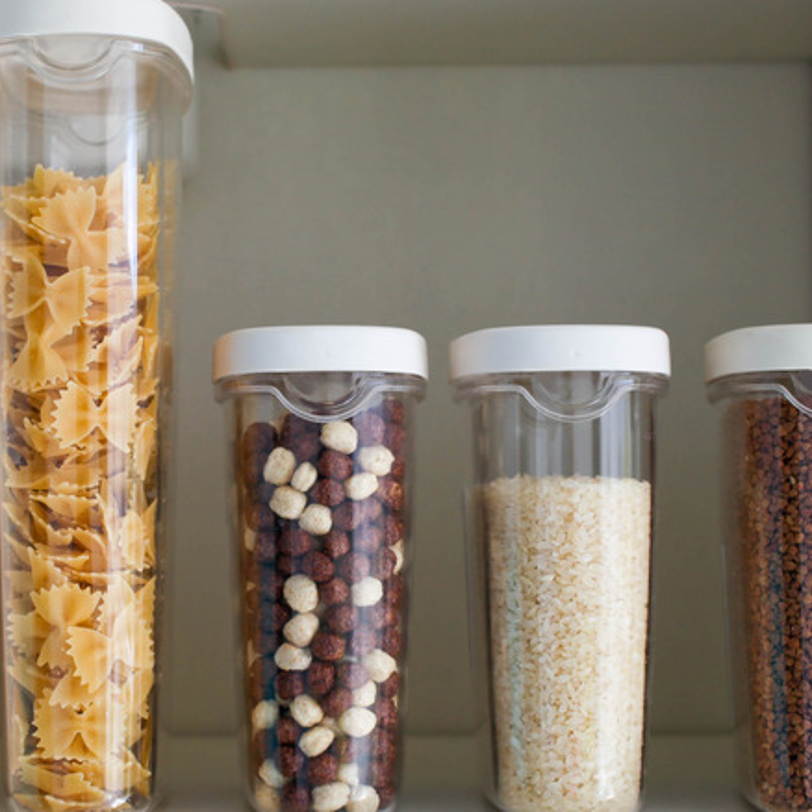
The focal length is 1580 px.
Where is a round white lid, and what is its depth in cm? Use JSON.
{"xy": [560, 351], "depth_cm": 58.8}
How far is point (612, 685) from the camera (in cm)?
58.6
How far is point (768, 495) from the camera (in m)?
0.597
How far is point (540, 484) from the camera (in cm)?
59.1
